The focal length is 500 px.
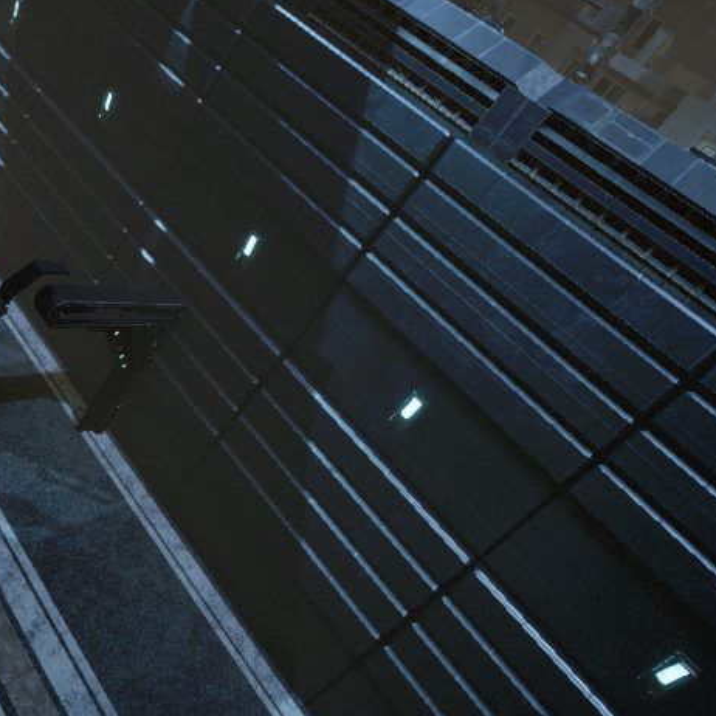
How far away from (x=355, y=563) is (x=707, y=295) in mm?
8546

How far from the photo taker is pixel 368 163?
1034cm

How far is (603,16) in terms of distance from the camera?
1762 cm

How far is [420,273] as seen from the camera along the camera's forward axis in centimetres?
1007

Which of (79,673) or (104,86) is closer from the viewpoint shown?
(79,673)

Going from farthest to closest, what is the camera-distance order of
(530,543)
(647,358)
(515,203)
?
1. (530,543)
2. (515,203)
3. (647,358)

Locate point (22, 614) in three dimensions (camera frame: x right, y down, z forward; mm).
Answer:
(-6606, 5014, 9657)

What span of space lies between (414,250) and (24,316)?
13.2 metres

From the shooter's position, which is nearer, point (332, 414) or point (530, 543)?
point (530, 543)

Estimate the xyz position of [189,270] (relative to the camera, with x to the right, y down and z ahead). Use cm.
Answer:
(-438, -229, 1251)

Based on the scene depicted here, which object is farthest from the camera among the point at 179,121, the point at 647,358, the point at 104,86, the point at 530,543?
the point at 104,86

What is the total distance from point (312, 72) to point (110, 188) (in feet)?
22.3

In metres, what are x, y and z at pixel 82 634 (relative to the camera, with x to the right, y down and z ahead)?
(-5.63, 5.62, 10.12)

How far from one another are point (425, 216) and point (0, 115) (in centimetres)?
1512

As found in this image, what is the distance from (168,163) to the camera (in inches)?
505

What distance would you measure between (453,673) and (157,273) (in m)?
11.6

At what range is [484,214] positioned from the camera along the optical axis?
9.53 metres

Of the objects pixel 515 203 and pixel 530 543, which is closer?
pixel 515 203

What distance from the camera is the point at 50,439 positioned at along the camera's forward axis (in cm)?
1288

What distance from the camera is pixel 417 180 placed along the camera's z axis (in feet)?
33.2

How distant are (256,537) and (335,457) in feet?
10.8

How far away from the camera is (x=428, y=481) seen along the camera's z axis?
34.7 feet

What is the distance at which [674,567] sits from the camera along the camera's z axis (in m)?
8.75
